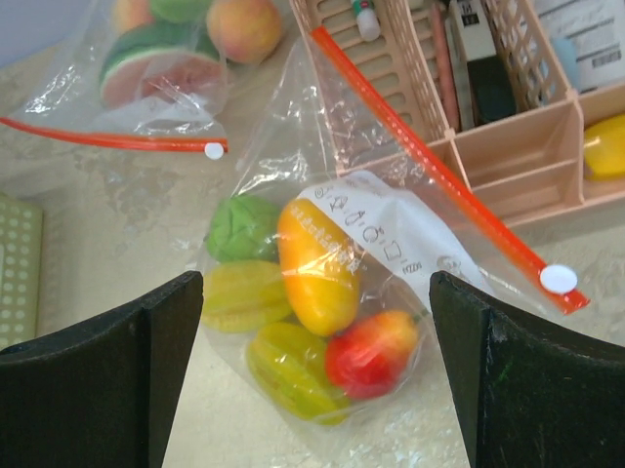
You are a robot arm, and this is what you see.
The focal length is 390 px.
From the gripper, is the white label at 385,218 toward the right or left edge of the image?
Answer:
right
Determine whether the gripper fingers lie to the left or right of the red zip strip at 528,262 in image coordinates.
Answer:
left
